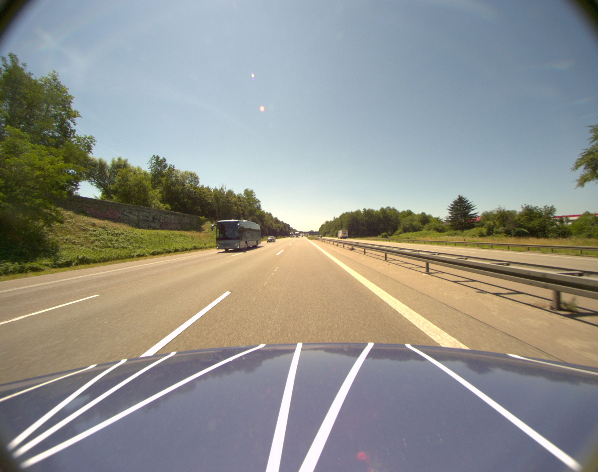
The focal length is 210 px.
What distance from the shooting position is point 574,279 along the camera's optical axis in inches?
284

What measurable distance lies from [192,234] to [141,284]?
2891cm

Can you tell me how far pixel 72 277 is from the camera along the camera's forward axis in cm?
989

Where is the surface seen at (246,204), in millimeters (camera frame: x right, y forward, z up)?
(-18928, 73381, 11905)

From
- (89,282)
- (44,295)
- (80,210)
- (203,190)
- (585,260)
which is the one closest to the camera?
(44,295)

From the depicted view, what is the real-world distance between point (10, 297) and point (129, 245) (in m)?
15.9

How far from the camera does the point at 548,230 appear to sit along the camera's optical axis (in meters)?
57.0

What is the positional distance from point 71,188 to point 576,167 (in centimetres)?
6119

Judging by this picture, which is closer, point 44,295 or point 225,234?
point 44,295

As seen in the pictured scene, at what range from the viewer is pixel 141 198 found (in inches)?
1214

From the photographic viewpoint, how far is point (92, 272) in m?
11.2

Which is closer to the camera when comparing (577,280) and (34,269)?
(577,280)

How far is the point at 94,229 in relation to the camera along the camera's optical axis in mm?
19383

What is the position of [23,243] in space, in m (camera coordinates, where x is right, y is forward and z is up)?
(-18.05, 13.70, -0.30)

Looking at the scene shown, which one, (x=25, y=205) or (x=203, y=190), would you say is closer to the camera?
(x=25, y=205)

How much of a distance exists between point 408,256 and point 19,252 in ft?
70.0

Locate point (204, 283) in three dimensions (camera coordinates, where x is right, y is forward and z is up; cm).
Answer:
(-350, 765, -165)

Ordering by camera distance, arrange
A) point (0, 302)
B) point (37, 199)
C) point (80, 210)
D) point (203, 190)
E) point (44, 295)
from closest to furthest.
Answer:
point (0, 302) < point (44, 295) < point (37, 199) < point (80, 210) < point (203, 190)

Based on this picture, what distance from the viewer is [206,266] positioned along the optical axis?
1235 cm

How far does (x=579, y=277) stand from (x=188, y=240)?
3570 cm

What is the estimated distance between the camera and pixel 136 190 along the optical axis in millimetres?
30072

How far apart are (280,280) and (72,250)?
17.4 metres

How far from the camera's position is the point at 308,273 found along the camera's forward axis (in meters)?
8.96
